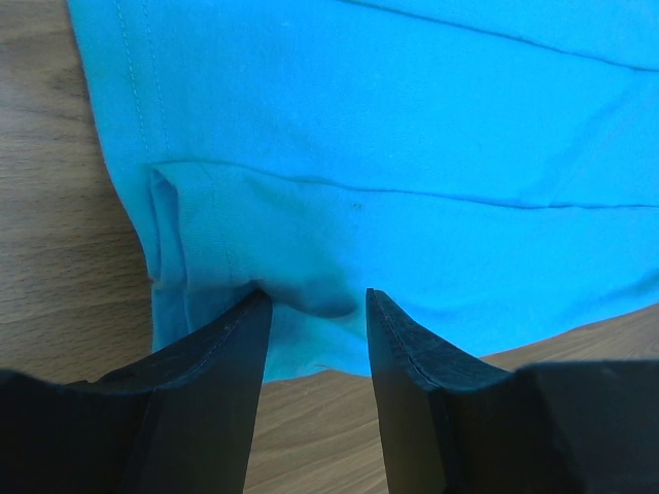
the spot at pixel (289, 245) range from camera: 14.8 cm
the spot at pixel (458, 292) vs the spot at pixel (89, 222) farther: The spot at pixel (458, 292)
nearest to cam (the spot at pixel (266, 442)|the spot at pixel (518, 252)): The spot at pixel (266, 442)
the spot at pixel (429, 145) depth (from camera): 16.6 cm
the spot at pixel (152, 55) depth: 11.1 cm
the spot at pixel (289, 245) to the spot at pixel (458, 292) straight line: 9.7 cm
